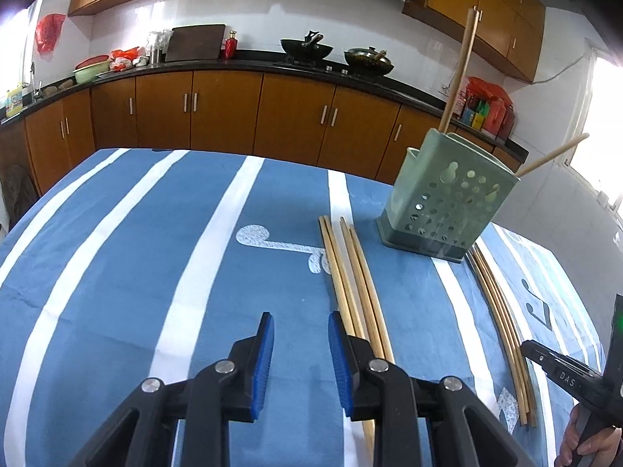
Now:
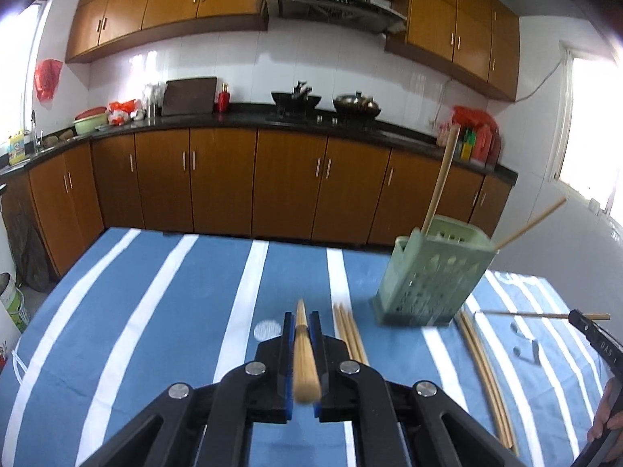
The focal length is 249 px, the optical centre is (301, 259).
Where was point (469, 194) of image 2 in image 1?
hidden
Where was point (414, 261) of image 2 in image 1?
[429, 166]
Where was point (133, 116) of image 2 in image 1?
[136, 62]
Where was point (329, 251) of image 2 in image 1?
[331, 172]
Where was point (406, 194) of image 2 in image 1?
hidden
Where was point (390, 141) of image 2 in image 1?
[400, 97]
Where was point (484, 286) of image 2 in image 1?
[495, 236]
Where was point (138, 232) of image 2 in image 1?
[127, 150]
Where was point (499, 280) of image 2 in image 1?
[508, 237]
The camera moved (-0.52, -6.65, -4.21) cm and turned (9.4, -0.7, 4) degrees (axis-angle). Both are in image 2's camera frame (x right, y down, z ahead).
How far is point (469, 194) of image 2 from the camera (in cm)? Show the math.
In image 1: hidden, so can't triangulate
Estimated depth ≈ 142.9 cm
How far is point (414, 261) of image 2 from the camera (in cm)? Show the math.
In image 1: (429, 166)
Lens distortion: too large to triangulate
Estimated depth ≈ 25.4 cm
